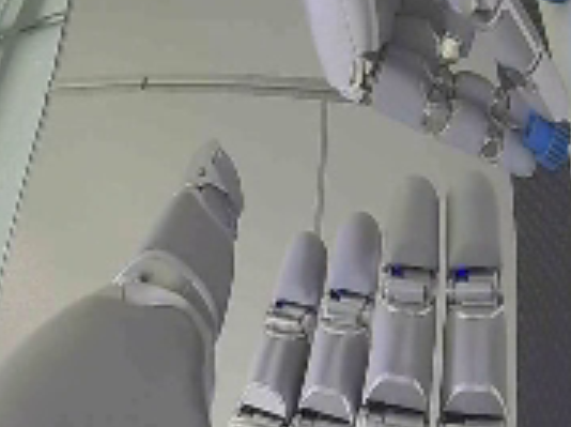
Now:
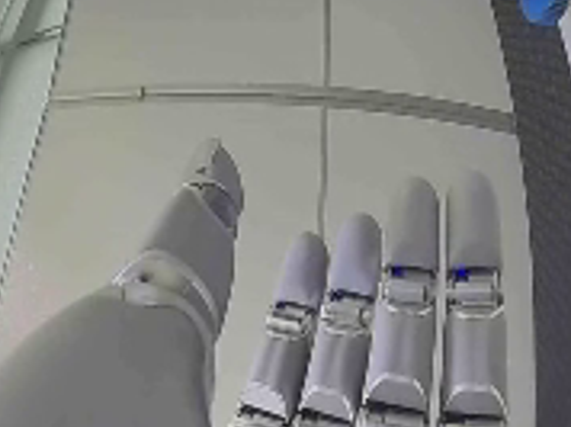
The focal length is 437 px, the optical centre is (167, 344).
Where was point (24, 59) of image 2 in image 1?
[25, 45]
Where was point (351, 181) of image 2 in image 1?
[348, 174]
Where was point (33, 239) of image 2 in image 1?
[34, 226]
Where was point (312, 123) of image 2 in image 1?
[312, 117]
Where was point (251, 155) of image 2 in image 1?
[251, 151]
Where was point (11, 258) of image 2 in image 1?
[11, 244]
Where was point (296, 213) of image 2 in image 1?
[295, 212]
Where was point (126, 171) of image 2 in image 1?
[127, 160]
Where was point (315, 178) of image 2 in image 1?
[314, 171]
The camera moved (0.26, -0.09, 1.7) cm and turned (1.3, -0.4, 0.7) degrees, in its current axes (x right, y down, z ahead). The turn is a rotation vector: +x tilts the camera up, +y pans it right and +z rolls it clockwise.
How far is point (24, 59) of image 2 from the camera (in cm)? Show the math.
Same point in image 1: (25, 45)
Lens distortion: too large to triangulate
Depth ~ 159.8 cm
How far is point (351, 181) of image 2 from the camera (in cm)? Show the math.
Same point in image 1: (348, 174)
Lens distortion: too large to triangulate
Depth ~ 96.8 cm
